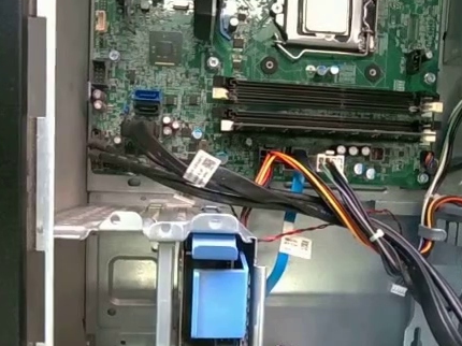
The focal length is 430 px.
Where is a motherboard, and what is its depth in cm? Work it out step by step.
Pixel: (248, 52)
Edges: (92, 58), (438, 67)
Size in the image = √((438 - 92)² + (67 - 58)²) = 346 px
Physical size ≈ 24.3 cm
Depth = focal length × physical size / size in the image = 430 × 24.3 / 346 = 30.2 cm
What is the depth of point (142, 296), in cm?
31.3
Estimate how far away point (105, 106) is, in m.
0.28
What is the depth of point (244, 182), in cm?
22.8
